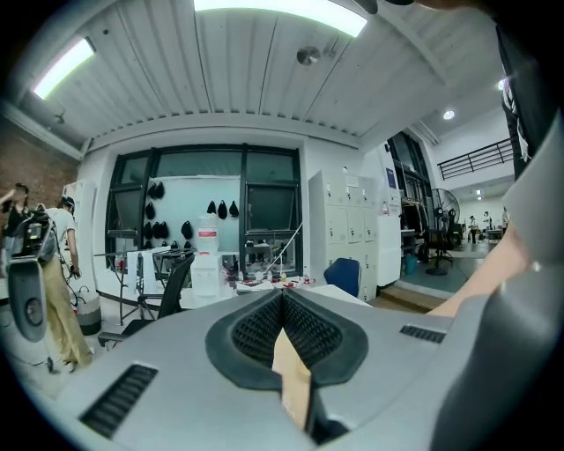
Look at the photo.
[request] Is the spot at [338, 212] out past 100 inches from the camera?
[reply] no
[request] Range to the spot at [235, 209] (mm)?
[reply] about 2226 millimetres
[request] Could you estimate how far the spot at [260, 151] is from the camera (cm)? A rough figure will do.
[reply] about 247 centimetres
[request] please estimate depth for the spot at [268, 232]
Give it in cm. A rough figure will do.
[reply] about 229 centimetres
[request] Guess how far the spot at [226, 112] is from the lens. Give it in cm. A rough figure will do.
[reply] about 185 centimetres
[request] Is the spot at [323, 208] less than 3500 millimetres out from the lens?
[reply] yes
